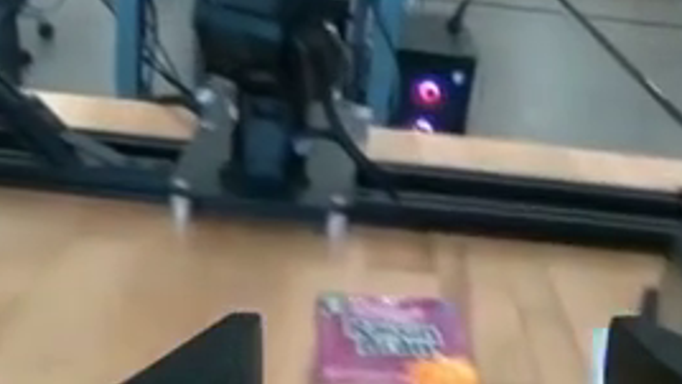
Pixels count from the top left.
90 centimetres: is point (469, 319) farther than that from the camera?
A) No B) Yes
A) No
Straight-line distance, point (469, 319) to point (405, 146)?
A) 65.6 centimetres B) 104.7 centimetres C) 41.0 centimetres D) 25.7 centimetres
D) 25.7 centimetres
Next, the distance between point (120, 222) and point (304, 36).
A) 8.0 centimetres B) 17.5 centimetres
B) 17.5 centimetres
What is the true 3D distance from point (433, 311) to point (558, 82)?
A) 235.1 centimetres B) 511.6 centimetres C) 346.8 centimetres D) 754.6 centimetres
C) 346.8 centimetres
